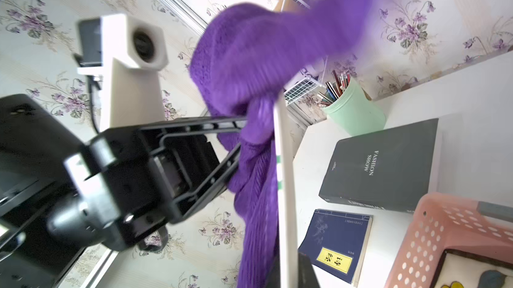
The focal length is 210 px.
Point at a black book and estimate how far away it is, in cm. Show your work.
Position in the image: (382, 172)
Opposite edges: (375, 208), (384, 130)
Apparent span = √((384 - 375)² + (208 - 130)²) = 79 px
Actual span ≈ 17.9 cm
Depth = focal length · actual span / apparent span = 210 · 17.9 / 79 = 47.6 cm
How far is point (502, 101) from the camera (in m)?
0.37
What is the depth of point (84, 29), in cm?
14.1
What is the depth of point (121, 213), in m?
0.12
